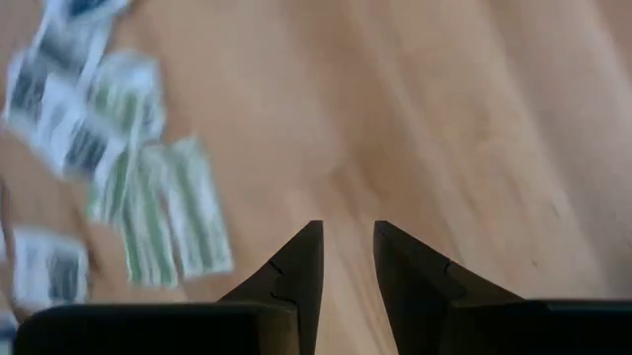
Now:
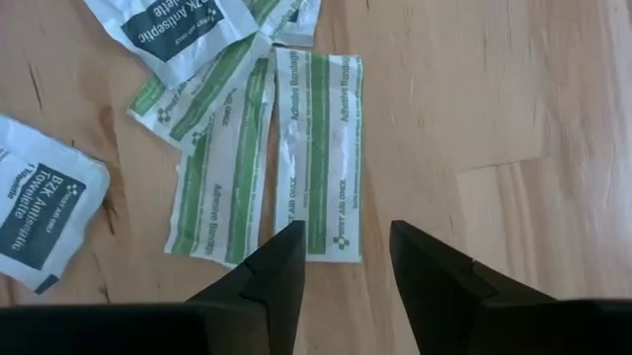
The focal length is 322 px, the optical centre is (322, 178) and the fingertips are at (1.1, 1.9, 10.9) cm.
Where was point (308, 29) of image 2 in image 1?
[157, 131]
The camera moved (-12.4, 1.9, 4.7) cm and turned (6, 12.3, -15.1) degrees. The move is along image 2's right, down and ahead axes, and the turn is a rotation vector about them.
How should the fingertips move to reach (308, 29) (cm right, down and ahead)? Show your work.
Same point in image 1: (157, 131)
Lens distortion: small
Corrected for the turn = (157, 131) rotated by (-6, -12.3, 15.1) degrees = (79, 104)
Disparity in x = 79 - 308 = -229 px
Pixels from centre = 79 - 322 = -243 px
Depth = (focal length * move right - pixels from centre * move ahead) / disparity = (322 * (-12.4) - (-243) * 4.7) / (-229) = (-3992.8 - (-1142.1)) / (-229) = -2850.7 / (-229) = 12.4 cm
Right of the camera = (x - centre x) * depth / focal length = (308 - 322) * 12.4 / 322 = -0.5 cm
Down from the camera = (y - centre y) * depth / focal length = (29 - 178) * 12.4 / 322 = -5.7 cm
Offset = (right, down, depth) - fingertips = (-0.5, -5.7, 12.4) - (1.1, 1.9, 10.9) = (-1.6, -7.6, 1.5) cm
Between the fingers? no
